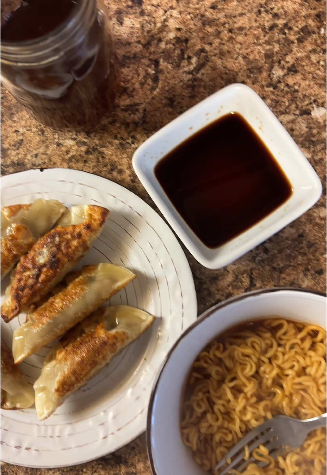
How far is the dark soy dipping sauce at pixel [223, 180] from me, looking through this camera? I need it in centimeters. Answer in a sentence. The dark soy dipping sauce at pixel [223, 180] appears at a camera distance of 32.6 centimeters.
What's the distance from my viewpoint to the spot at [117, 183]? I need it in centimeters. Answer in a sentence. The range from the camera to the spot at [117, 183] is 33.4 centimeters.
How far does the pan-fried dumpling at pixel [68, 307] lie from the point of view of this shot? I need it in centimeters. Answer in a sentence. Relative to the camera, the pan-fried dumpling at pixel [68, 307] sits at a depth of 32.1 centimeters.
